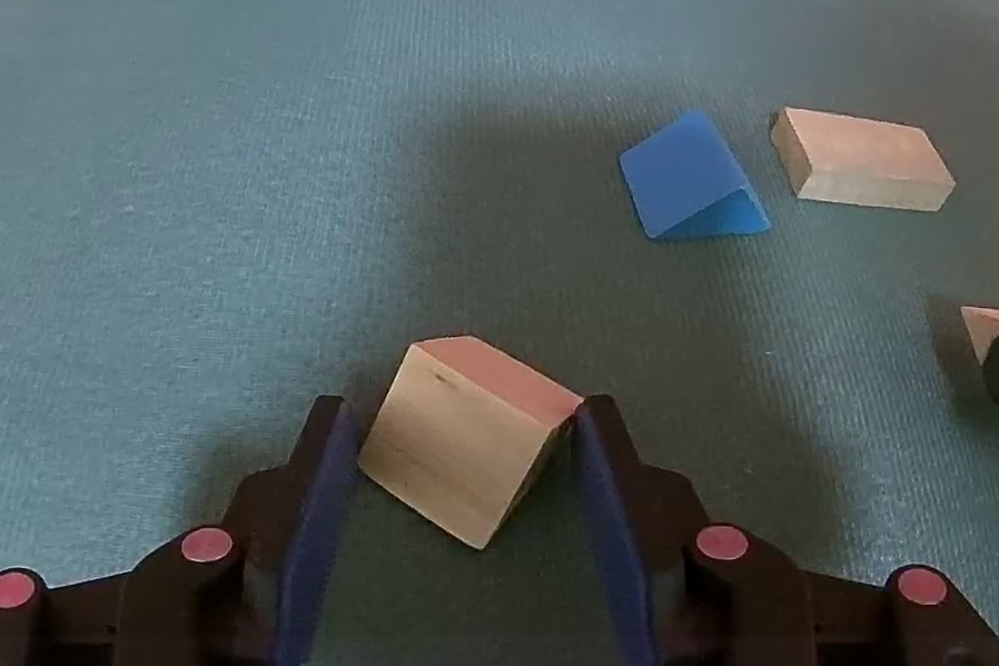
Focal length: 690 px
If the long wooden block near (840, 158) and the wooden cube near (468, 424) swapped places, would the long wooden block near (840, 158) look smaller to the camera afterward? no
If this shot were printed on clear film and looked at from the front, would the long wooden block near (840, 158) appear on the right or left of the wooden cube near (468, 424)? right
Scanning the photo from left to right, which object comes up first: the wooden cube near (468, 424) or the long wooden block near (840, 158)? the wooden cube
To touch the wooden cube near (468, 424), would the camera have to travel farther than the long wooden block near (840, 158) is from it? no
